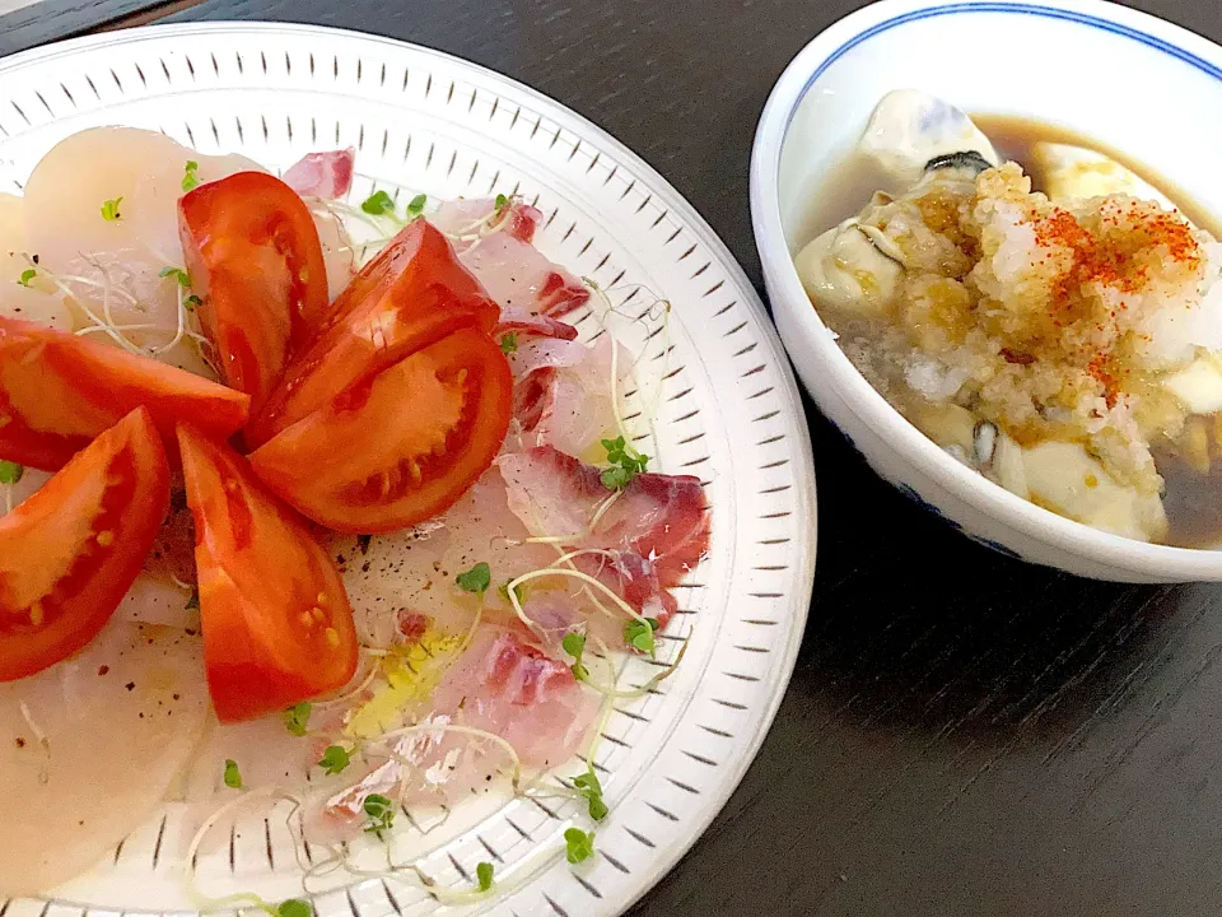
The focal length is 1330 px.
The red tomato wedge near column 262, row 591 is at a depth of 24.4 centimeters.
Of the two, pixel column 628, row 1 and the sashimi slice near column 621, row 522, the farther is pixel column 628, row 1.
The scallop slice near column 119, row 240 lies at roughly 29.3 centimeters from the camera.
Going straight from the red tomato wedge near column 262, row 591 to the sashimi slice near column 621, row 522 covers 7.7 centimeters.
From the lens, pixel column 628, row 685 is about 26.4 centimeters away.
The photo places pixel column 504, row 549 at a depth of 27.8 centimeters.
